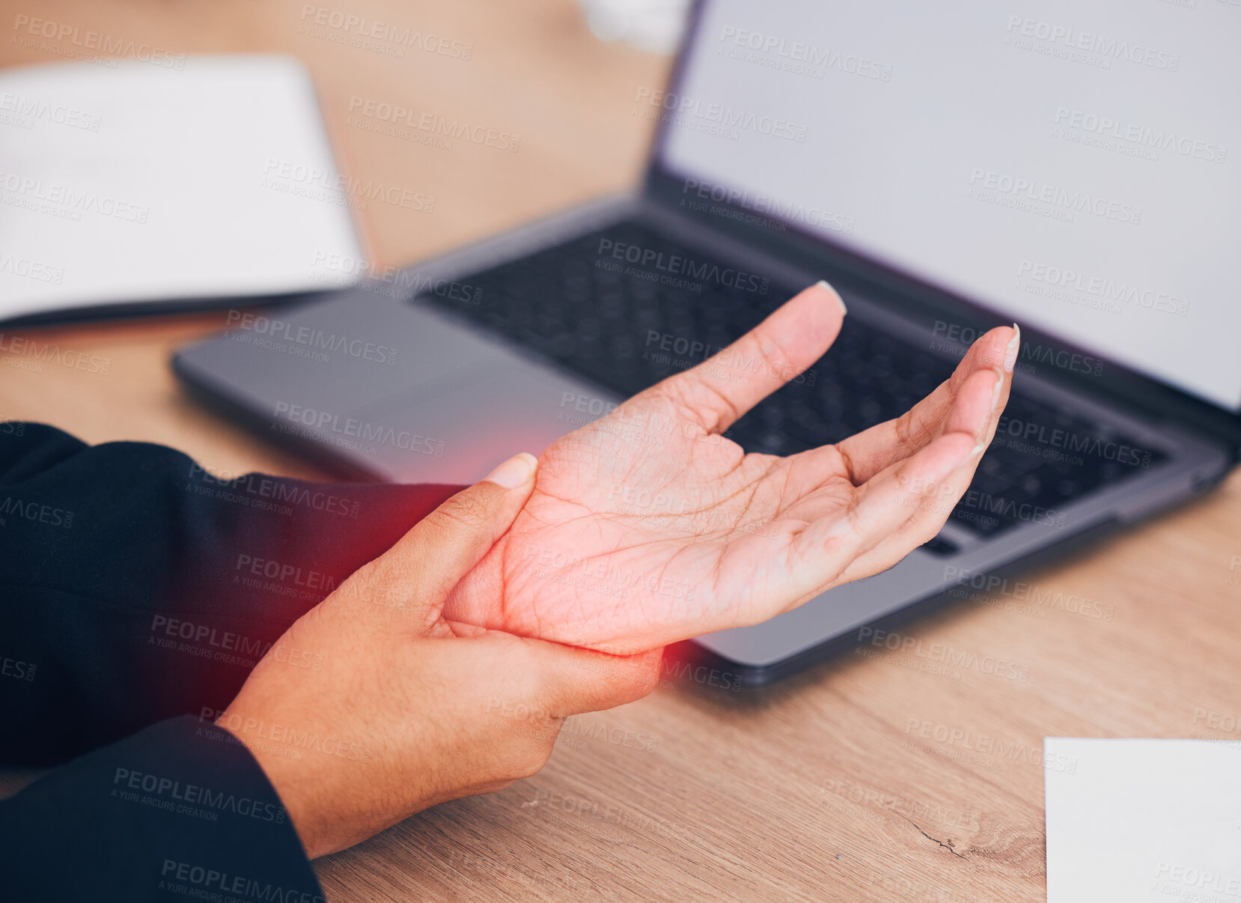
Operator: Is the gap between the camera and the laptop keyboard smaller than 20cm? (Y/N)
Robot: N
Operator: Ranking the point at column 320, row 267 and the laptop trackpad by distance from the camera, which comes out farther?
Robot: point at column 320, row 267
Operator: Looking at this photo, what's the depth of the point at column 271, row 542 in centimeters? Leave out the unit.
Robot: 40.7
